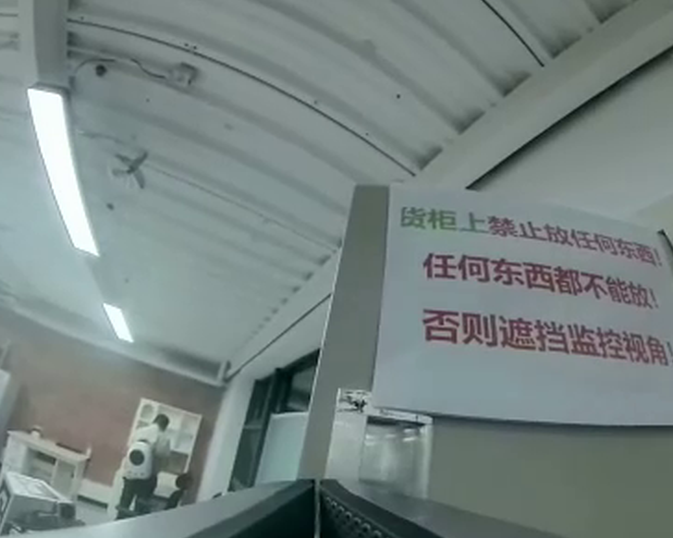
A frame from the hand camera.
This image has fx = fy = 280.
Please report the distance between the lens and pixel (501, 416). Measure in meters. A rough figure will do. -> 0.11 m
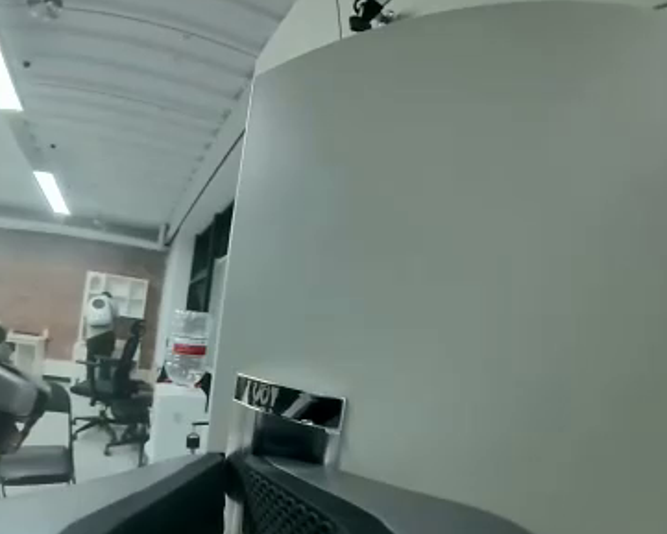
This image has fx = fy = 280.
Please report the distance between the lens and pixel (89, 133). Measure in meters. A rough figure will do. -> 1.87 m
